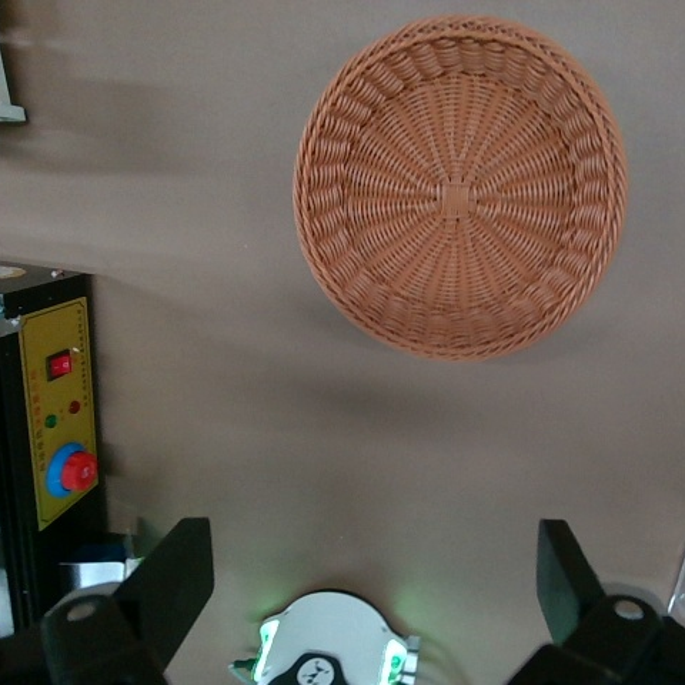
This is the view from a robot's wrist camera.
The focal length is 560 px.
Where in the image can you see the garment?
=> I can't tell, because I don't see any garment.
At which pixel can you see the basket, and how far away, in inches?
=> (460,187), 20.6 inches
